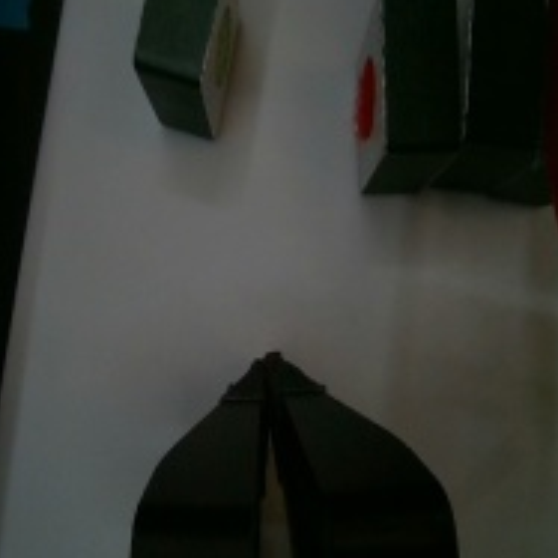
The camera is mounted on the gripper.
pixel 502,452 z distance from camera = 169 millimetres.
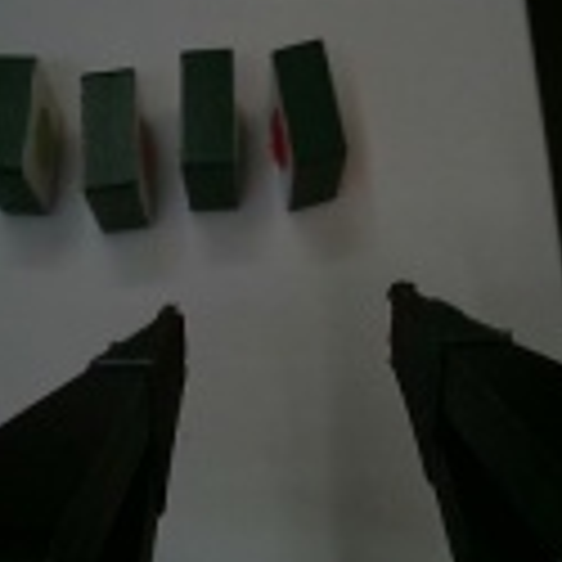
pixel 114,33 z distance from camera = 294 millimetres.
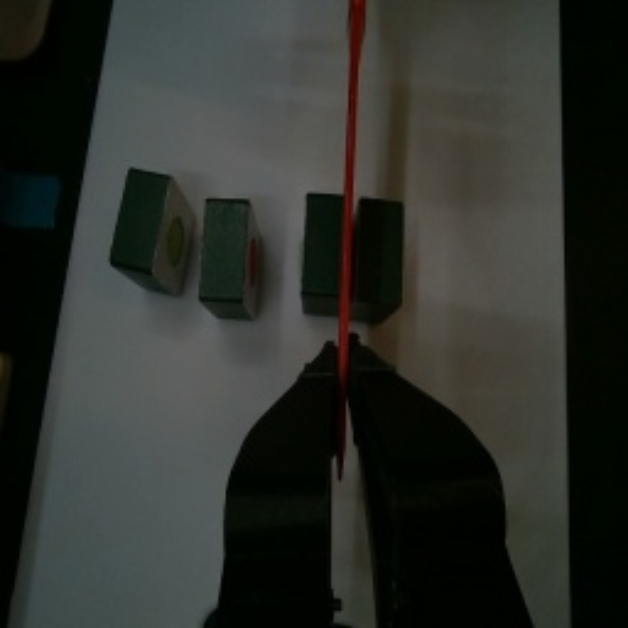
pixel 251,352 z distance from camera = 191 millimetres.
